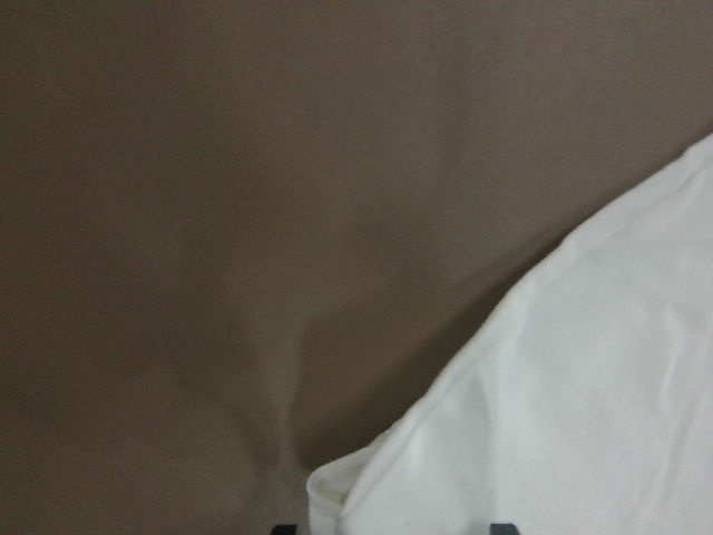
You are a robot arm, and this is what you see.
Between point x=130, y=50 and point x=496, y=367, the object deeper in the scene is point x=496, y=367.
Between point x=612, y=315 and point x=241, y=100, the object deeper in the scene is point x=612, y=315.
The straight-line distance between point x=496, y=367 and point x=319, y=490 is 6.6 cm.
